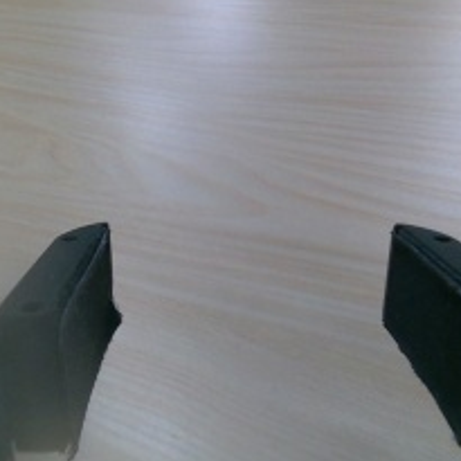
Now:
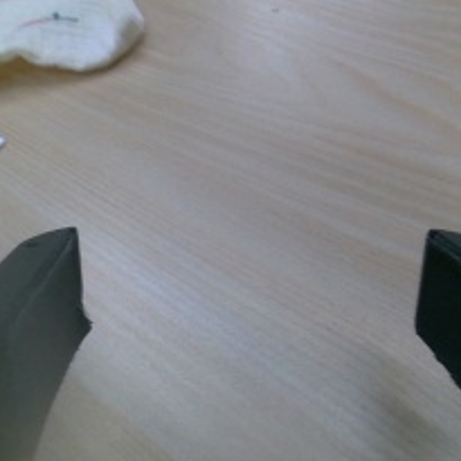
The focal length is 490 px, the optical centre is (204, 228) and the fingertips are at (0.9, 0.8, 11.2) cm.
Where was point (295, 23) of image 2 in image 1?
[113, 125]
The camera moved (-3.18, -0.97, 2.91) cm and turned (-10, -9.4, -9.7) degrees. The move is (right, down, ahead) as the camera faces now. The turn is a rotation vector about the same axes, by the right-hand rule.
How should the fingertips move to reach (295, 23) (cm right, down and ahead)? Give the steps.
Match in image 1: (113, 125)
Lens distortion: small
With the camera's turn undone = (113, 125) rotated by (10, 9.4, 9.7) degrees = (218, 26)
Shift in x = 218 - 295 = -77 px
Pixels from centre = 218 - 204 = 14 px
Depth = (focal length * move right - pixels from centre * move ahead) / shift = (490 * (-3.18) - 14 * 2.91) / (-77) = (-1558.2 - 40.74) / (-77) = -1598.94 / (-77) = 20.8 cm
Right of the camera = (x - centre x) * depth / focal length = (295 - 204) * 20.8 / 490 = 3.9 cm
Down from the camera = (y - centre y) * depth / focal length = (23 - 228) * 20.8 / 490 = -8.7 cm
Offset = (right, down, depth) - fingertips = (3.9, -8.7, 20.8) - (0.9, 0.8, 11.2) = (3.0, -9.5, 9.6) cm
Would closing now pinch that exact spot? no
